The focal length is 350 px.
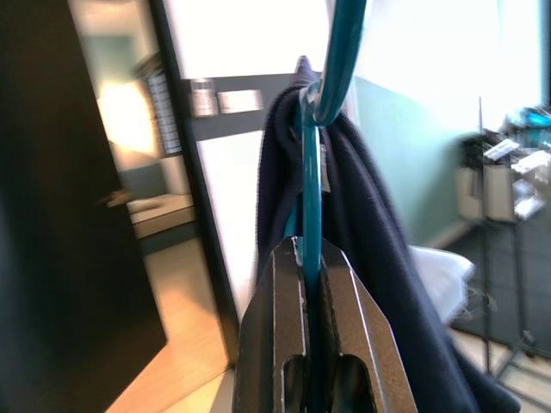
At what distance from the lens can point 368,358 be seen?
0.062 metres

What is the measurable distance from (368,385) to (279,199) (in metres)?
0.084

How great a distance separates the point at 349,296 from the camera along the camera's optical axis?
74mm

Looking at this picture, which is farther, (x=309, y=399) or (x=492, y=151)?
(x=492, y=151)

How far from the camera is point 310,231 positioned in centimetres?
8.6

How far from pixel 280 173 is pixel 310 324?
7.1 centimetres

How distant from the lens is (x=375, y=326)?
2.73 inches

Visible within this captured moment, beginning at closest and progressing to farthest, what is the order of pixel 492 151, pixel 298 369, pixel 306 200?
pixel 298 369 → pixel 306 200 → pixel 492 151

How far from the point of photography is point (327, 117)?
0.258 ft

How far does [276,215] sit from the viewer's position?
0.443ft

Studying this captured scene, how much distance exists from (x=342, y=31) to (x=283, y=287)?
0.170 feet

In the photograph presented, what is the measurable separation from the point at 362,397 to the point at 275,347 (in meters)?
0.018

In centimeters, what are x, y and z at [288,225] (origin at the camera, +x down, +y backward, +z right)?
(0.9, -12.9, 0.5)

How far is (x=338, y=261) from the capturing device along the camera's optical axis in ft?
0.276

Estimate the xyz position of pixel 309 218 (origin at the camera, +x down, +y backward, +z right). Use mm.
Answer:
(4, -87, 8)

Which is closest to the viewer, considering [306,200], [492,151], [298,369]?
[298,369]

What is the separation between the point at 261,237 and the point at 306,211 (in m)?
0.058

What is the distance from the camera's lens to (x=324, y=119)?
7.9 centimetres

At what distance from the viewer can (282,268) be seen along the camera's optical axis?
0.081 metres

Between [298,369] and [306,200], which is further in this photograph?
[306,200]

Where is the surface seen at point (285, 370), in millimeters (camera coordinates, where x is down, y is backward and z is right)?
(30, -61, 2)
